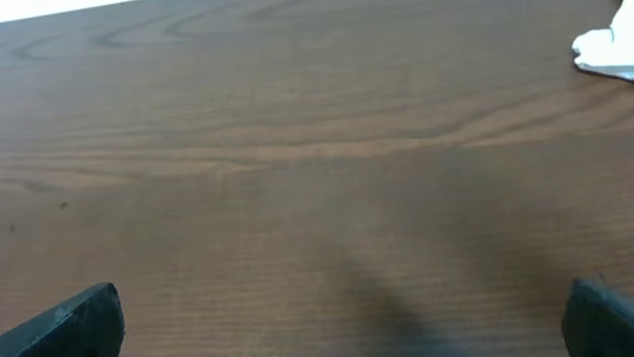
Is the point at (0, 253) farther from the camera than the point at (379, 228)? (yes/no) yes
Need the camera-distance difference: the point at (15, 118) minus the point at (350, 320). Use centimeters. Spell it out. twenty-one centimetres
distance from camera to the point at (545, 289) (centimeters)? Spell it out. twenty-three centimetres
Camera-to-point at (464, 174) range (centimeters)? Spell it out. twenty-nine centimetres
